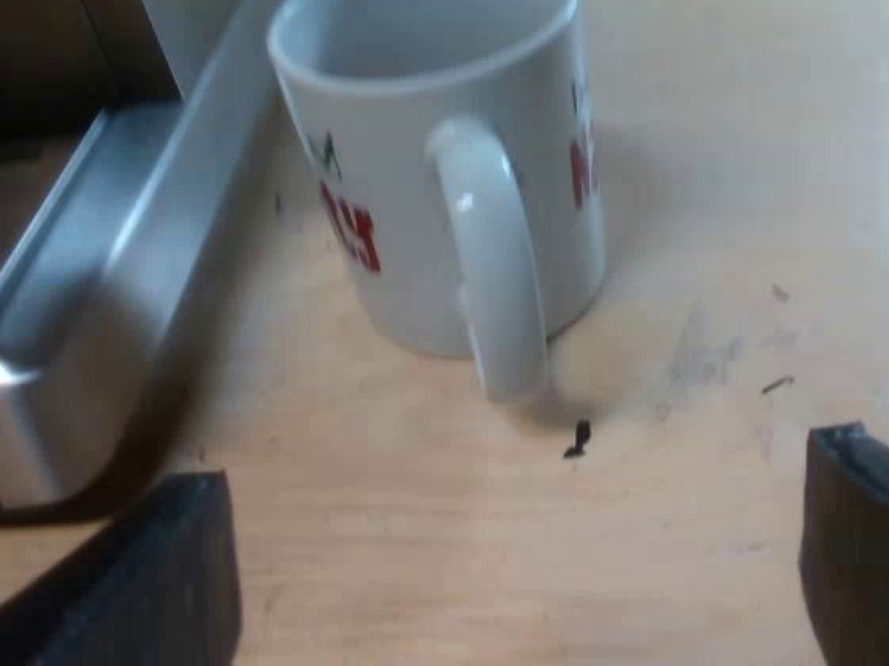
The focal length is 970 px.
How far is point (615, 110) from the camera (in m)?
0.373
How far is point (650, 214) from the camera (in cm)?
32.3
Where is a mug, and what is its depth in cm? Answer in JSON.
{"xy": [447, 143], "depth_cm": 22.6}
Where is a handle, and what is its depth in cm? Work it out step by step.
Location: (498, 262)
Endpoints: (464, 118), (522, 400)
Apparent size = √((522 - 464)² + (400 - 118)²) = 288 px
True size ≈ 6.9 cm
Distance = focal length · true size / apparent size = 970 · 6.9 / 288 = 23.2 cm
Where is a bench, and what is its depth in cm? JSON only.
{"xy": [812, 143], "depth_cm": 34.1}
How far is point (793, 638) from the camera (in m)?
0.210
